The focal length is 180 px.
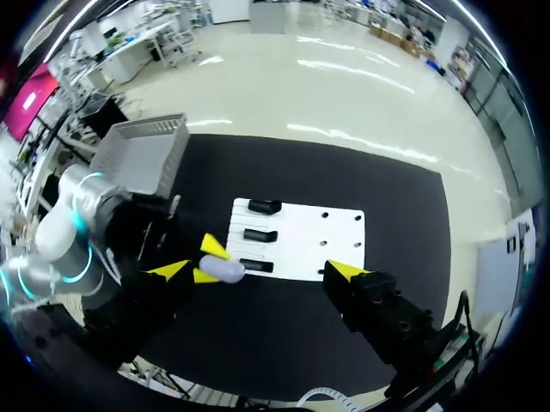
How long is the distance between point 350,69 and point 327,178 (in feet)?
8.06

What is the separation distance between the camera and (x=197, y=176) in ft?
1.40

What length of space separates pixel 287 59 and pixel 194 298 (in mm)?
2734

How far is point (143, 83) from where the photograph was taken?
2.02m

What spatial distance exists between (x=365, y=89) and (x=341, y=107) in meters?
0.64

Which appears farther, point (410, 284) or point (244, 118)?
point (244, 118)

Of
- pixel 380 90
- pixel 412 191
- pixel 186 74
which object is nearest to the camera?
pixel 412 191

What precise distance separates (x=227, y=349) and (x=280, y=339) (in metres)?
0.12

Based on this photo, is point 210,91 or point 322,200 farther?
point 210,91

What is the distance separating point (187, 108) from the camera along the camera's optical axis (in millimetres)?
1634

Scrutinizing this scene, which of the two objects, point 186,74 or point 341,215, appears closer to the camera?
point 341,215

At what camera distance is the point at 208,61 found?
2053 mm

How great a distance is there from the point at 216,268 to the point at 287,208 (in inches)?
9.06

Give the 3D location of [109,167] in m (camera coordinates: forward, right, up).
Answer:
(0.446, -0.528, 0.111)

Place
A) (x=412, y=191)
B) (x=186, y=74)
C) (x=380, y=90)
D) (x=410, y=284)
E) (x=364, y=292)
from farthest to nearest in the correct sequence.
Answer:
(x=186, y=74) > (x=380, y=90) > (x=412, y=191) > (x=410, y=284) > (x=364, y=292)

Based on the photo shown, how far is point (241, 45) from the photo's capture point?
223.9 centimetres

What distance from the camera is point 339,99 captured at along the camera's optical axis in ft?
5.10

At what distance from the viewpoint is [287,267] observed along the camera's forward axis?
341mm

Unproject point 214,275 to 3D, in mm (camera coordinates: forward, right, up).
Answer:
(186, -56, -84)

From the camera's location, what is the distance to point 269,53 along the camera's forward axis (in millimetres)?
2034

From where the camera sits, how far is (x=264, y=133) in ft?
4.67

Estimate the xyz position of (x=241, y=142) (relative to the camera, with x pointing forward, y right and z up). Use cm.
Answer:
(45.9, -5.9, 15.3)

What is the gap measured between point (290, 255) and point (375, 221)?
8.47 inches
